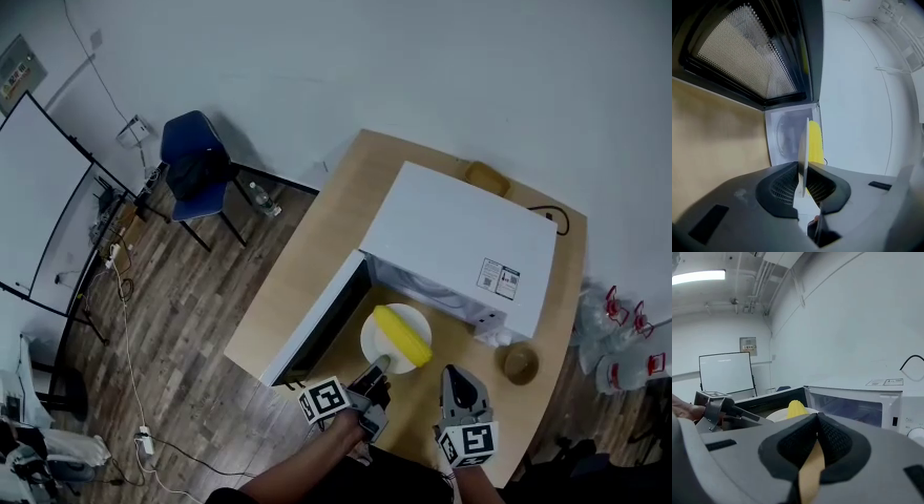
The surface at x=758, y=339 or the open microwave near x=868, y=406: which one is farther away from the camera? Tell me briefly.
The surface at x=758, y=339 is further away.
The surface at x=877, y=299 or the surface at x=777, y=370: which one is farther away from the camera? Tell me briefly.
The surface at x=777, y=370 is further away.
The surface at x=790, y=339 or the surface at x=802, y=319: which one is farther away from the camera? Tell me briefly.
The surface at x=790, y=339 is further away.
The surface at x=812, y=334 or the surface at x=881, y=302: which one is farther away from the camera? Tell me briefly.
The surface at x=812, y=334 is further away.
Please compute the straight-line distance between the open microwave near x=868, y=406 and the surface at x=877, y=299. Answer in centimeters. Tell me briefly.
Straight line: 74.2 centimeters.
